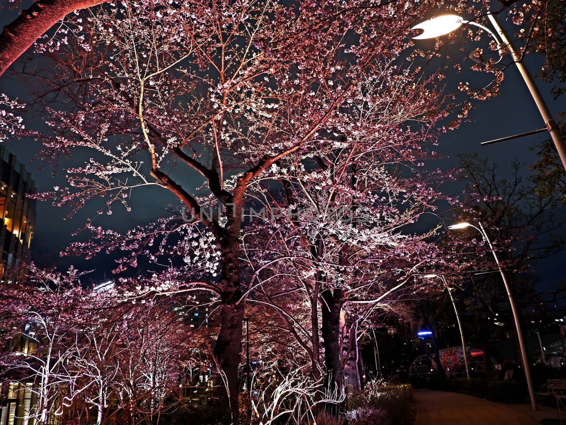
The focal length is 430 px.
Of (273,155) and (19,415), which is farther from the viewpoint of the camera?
(19,415)

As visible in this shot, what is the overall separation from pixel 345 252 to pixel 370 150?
349 cm

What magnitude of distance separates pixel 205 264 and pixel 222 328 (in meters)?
5.31

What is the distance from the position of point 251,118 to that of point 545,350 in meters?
57.4

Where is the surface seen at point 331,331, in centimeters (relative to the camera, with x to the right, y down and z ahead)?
(148, 365, 1317)

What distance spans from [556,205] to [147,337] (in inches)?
832

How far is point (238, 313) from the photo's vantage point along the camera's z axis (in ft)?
30.4

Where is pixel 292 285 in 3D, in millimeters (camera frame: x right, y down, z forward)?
(491, 3693, 21719)

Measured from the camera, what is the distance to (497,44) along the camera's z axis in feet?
23.6

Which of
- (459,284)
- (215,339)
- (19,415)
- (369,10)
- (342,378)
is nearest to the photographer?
(369,10)

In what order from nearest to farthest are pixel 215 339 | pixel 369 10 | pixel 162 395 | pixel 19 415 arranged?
1. pixel 369 10
2. pixel 162 395
3. pixel 215 339
4. pixel 19 415

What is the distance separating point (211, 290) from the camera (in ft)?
32.1

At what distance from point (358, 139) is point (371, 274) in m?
6.79

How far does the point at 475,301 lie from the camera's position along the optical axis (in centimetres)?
2809

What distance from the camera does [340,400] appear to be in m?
11.2

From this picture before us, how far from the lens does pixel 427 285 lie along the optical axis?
18.3 meters

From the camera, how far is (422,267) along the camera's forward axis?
688 inches

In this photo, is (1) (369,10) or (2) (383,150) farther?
(2) (383,150)

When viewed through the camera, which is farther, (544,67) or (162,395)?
(544,67)

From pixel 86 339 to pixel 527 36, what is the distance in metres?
23.2

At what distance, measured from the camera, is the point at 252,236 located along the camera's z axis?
688 inches

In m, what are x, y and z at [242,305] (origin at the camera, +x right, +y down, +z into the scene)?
(-0.90, 2.07, 9.52)

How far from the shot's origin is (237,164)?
1391 centimetres
